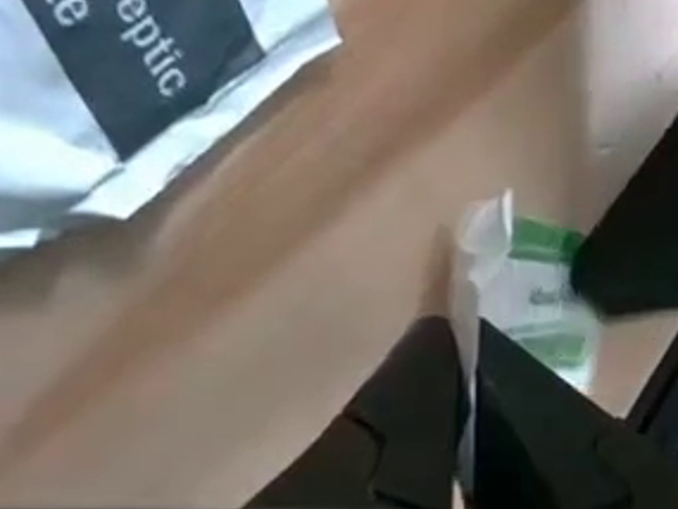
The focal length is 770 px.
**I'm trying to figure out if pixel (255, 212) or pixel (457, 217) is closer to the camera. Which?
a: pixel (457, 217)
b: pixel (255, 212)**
b: pixel (255, 212)

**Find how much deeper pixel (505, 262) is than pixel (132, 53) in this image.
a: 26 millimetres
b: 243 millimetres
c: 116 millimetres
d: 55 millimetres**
d: 55 millimetres

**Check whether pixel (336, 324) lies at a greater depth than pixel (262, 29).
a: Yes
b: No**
a: Yes

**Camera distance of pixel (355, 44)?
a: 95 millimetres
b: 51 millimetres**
a: 95 millimetres

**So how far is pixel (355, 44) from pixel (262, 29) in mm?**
16 millimetres

